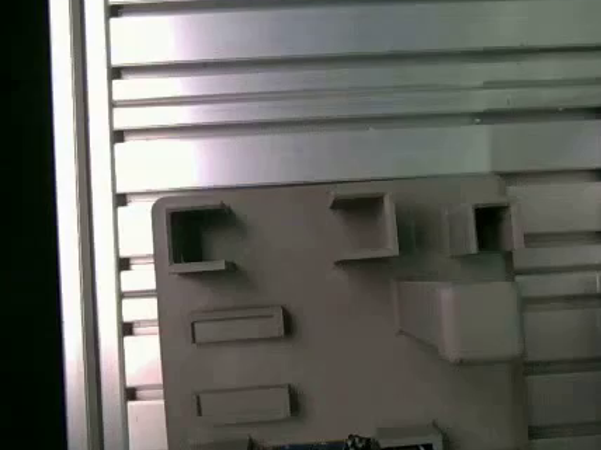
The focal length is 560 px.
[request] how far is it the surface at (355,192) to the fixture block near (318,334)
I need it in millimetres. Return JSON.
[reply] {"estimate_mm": 91}
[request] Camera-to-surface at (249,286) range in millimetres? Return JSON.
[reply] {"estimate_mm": 348}
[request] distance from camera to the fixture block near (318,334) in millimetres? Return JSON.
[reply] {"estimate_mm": 345}
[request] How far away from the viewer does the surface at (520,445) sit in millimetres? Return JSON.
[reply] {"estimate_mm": 343}
